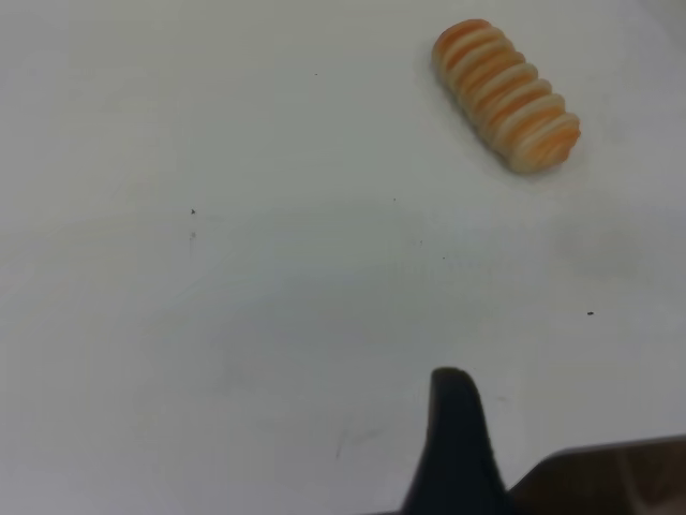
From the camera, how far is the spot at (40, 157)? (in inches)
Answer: Around 20.6 inches.
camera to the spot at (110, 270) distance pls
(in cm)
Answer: Around 47.8 centimeters.
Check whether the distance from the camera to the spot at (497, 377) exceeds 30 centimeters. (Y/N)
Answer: Y.
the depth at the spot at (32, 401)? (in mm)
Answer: Around 434 millimeters.
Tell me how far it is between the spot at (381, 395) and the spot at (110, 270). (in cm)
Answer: Around 21.5 centimeters.
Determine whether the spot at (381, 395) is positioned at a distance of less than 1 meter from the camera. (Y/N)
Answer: Y.
